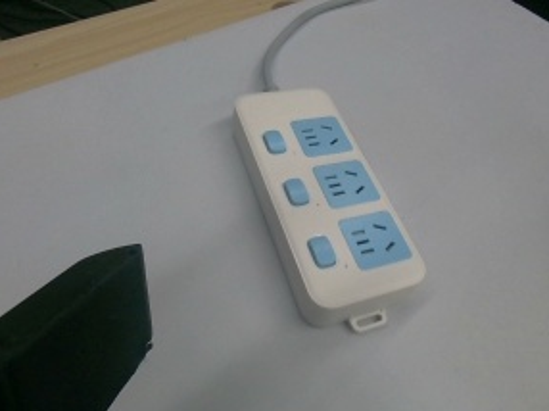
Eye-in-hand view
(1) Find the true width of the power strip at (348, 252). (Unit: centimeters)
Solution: Around 7.2 cm
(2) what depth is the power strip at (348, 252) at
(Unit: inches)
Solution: Around 9.1 in
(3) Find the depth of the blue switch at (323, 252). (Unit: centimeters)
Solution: Around 22.8 cm
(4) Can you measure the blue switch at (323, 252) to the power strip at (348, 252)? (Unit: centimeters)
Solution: Around 1.4 cm
